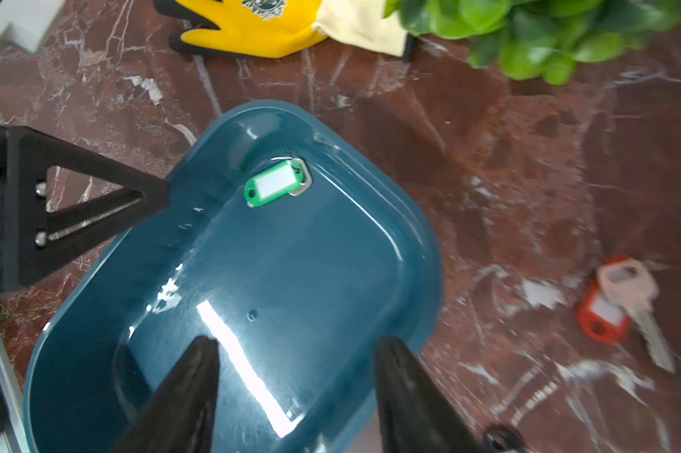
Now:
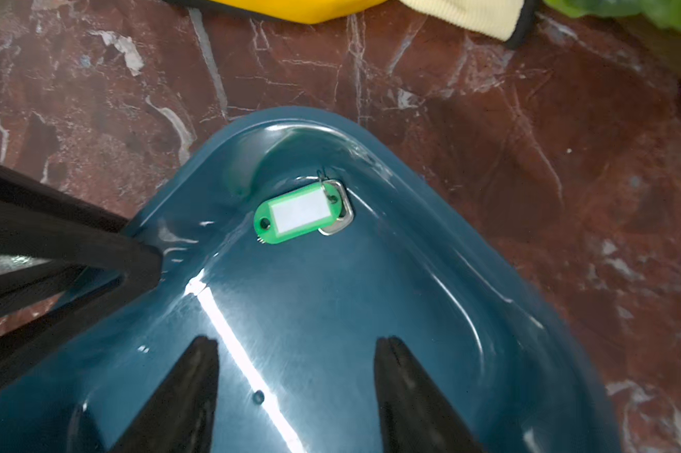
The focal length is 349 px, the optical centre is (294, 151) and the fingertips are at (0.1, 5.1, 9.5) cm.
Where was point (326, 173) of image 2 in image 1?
[291, 153]
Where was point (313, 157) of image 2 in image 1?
[282, 141]
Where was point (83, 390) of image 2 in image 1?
[124, 329]
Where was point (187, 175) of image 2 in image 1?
[195, 150]
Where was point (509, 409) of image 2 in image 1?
[411, 297]
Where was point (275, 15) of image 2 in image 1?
[253, 54]
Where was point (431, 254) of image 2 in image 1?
[365, 200]
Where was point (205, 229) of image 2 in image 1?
[209, 199]
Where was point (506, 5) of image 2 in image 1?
[397, 35]
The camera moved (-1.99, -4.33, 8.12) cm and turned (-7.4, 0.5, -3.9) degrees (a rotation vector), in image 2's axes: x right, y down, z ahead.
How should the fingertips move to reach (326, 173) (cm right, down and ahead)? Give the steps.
Match in image 1: (291, 153)
Lens distortion: small
With the camera's turn undone = (291, 153) rotated by (7.4, -0.5, 3.9) degrees = (289, 107)
Parallax in y = 107 - 173 = -66 px
Pixels from centre = 107 - 151 = -44 px
Depth = (focal length * move down - pixels from centre * move ahead) / parallax = (349 * (-4.33) - (-44) * 8.12) / (-66) = (-1511.17 - (-357.28)) / (-66) = -1153.89 / (-66) = 17.5 cm
Right of the camera = (x - centre x) * depth / focal length = (326 - 294) * 17.5 / 349 = 1.6 cm
Down from the camera = (y - centre y) * depth / focal length = (173 - 151) * 17.5 / 349 = 1.1 cm
Offset = (right, down, depth) - fingertips = (1.6, 1.1, 17.5) - (0.1, 5.1, 9.5) = (1.5, -4.0, 8.0) cm
Between the fingers? no
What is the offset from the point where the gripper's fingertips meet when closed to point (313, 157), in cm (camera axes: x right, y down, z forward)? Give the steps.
Match in image 1: (282, 141)
Lens distortion: small
With the camera's turn undone = (282, 141) rotated by (7.4, -0.5, 3.9) degrees = (281, 95)
Parallax in y = 95 - 157 = -62 px
Pixels from centre = 95 - 151 = -56 px
Depth = (focal length * move down - pixels from centre * move ahead) / parallax = (349 * (-4.33) - (-56) * 8.12) / (-62) = (-1511.17 - (-454.72)) / (-62) = -1056.45 / (-62) = 17.0 cm
Right of the camera = (x - centre x) * depth / focal length = (313 - 294) * 17.0 / 349 = 0.9 cm
Down from the camera = (y - centre y) * depth / focal length = (157 - 151) * 17.0 / 349 = 0.3 cm
Offset = (right, down, depth) - fingertips = (0.9, 0.3, 17.0) - (0.1, 5.1, 9.5) = (0.8, -4.8, 7.5) cm
Between the fingers? no
